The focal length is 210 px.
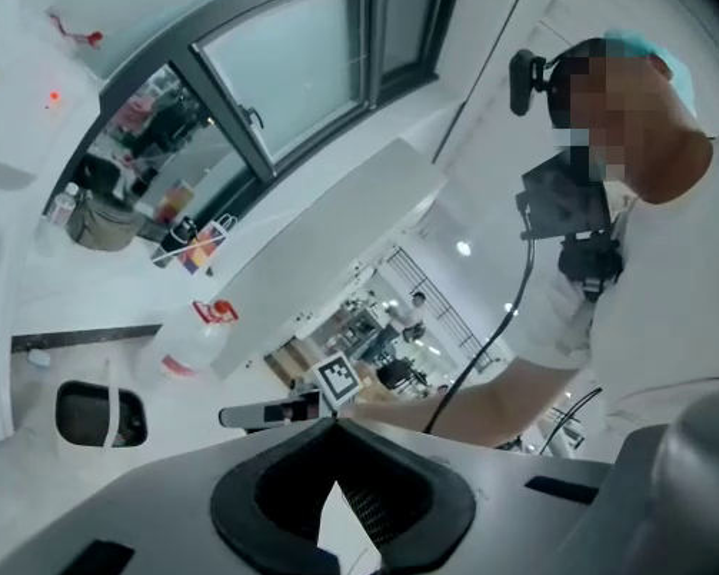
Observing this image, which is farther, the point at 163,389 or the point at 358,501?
the point at 163,389

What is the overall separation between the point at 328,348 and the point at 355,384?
8.339ft

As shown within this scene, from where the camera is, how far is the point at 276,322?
3.720 ft

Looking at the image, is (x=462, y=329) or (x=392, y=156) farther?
(x=462, y=329)

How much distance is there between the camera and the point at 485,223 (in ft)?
8.789

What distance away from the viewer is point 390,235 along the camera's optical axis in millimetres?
1379

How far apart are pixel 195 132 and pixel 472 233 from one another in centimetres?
320.5

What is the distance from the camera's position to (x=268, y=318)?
1136 millimetres

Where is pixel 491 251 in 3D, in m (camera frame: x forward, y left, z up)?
(2.931, -1.881, 0.546)

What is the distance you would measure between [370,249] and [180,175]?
119.1 cm

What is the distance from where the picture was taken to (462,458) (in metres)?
0.064

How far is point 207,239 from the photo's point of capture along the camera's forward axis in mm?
956

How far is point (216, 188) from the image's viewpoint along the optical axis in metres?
1.173

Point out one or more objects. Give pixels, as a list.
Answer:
- bin (100, 415)

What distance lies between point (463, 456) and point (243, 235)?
1.400m

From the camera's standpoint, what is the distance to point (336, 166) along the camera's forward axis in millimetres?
1259

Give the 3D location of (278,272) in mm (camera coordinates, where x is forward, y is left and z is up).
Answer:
(1169, 457, 92)
